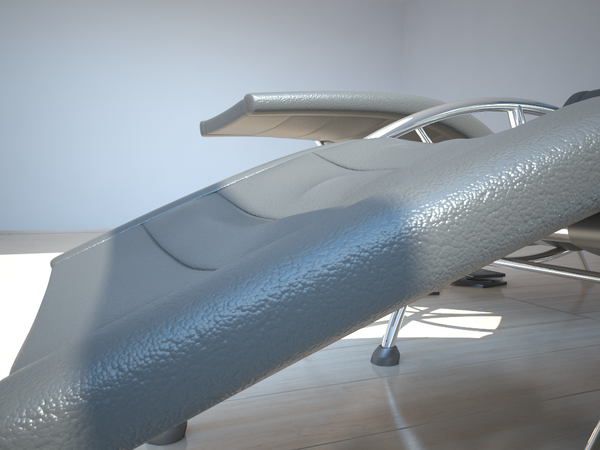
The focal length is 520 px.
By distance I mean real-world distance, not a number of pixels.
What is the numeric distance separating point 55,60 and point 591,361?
18.2 feet

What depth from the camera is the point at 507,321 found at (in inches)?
71.7

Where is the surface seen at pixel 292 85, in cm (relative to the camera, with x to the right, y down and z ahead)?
(-9, -170, 637)

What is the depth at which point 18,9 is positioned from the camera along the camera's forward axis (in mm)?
5202

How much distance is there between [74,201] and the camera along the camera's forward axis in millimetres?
5505

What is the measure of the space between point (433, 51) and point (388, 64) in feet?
2.25

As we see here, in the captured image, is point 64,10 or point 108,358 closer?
point 108,358

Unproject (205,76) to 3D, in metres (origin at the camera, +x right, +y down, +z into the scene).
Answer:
(-1.08, -1.70, 5.95)

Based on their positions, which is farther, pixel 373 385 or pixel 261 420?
pixel 373 385

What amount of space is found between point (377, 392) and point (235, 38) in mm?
5601

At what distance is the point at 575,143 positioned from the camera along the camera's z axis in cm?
31

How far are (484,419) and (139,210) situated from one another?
17.2ft

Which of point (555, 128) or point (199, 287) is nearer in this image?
point (199, 287)

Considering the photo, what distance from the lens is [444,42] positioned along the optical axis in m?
6.17

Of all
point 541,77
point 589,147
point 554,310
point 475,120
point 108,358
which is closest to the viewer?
point 108,358

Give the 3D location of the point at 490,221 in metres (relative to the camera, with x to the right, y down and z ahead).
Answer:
(0.11, 0.00, 0.29)

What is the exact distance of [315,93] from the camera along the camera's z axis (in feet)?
4.30

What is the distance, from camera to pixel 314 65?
6461mm

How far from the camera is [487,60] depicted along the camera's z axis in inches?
217

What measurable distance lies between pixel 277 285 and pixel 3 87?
5919 millimetres

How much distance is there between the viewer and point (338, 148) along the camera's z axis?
2.83 ft

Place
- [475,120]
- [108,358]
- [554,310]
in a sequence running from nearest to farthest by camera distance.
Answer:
1. [108,358]
2. [475,120]
3. [554,310]

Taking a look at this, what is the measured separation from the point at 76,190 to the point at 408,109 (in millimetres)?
4902
